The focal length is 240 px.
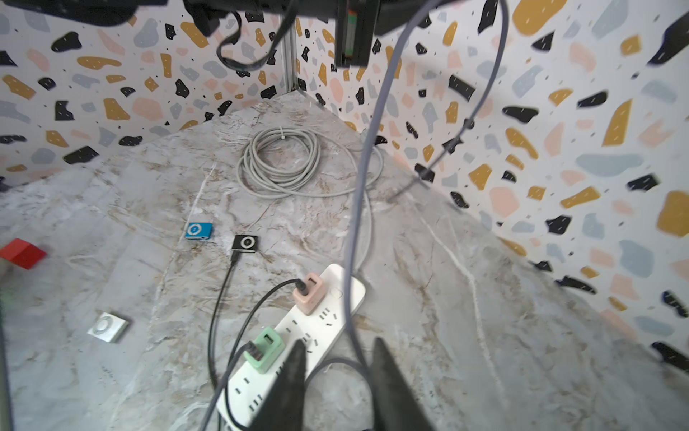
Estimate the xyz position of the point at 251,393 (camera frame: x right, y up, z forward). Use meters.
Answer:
(-0.107, -0.203, 0.292)

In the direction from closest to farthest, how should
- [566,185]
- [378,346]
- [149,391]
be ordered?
[378,346] → [149,391] → [566,185]

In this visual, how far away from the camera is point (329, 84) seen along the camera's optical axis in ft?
2.31

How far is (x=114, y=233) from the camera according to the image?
1.407ft

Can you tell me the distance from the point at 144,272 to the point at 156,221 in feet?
0.32

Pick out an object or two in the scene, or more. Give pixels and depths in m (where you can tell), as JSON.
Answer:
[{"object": "white power strip", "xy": [324, 317], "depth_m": 0.350}, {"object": "red block", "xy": [22, 253]}, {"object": "grey cable", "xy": [358, 209]}, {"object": "pink adapter", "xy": [311, 293], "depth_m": 0.321}, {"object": "green adapter", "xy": [266, 349], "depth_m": 0.280}, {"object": "coiled white cord", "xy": [279, 164]}]

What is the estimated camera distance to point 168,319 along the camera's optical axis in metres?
0.35

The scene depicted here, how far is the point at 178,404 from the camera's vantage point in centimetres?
30.2

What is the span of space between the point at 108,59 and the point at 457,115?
0.73m

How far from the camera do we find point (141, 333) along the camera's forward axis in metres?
0.34

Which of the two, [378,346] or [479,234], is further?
[479,234]

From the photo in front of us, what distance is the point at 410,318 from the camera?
38.9 centimetres

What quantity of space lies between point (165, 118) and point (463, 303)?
2.636 ft

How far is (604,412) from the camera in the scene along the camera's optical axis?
1.105 feet

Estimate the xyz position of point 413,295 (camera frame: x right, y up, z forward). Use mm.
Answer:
(126, -129, 412)

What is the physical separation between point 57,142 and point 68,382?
0.49m

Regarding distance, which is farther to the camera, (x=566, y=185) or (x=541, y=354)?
(x=566, y=185)

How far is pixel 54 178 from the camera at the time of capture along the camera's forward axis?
489 millimetres
